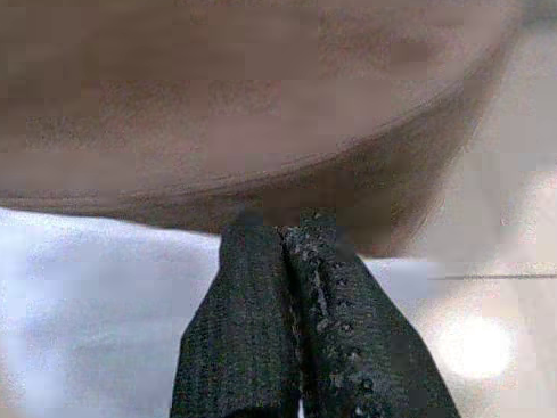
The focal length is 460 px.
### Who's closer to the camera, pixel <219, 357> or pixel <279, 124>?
Pixel <219, 357>

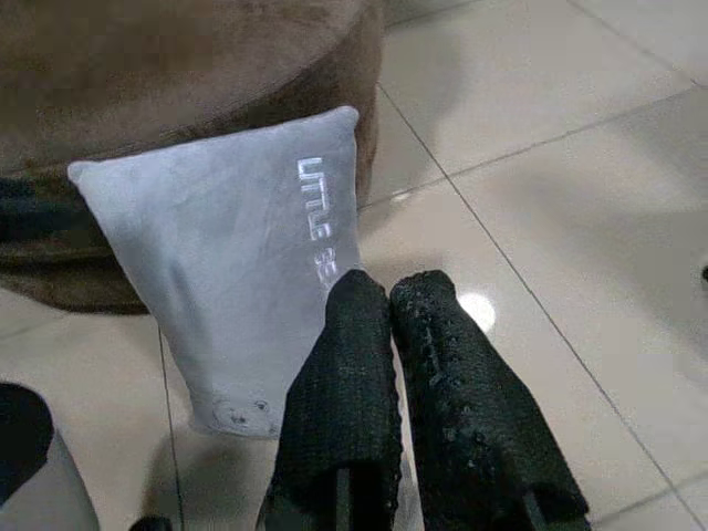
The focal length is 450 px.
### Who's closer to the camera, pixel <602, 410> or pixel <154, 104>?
Pixel <154, 104>

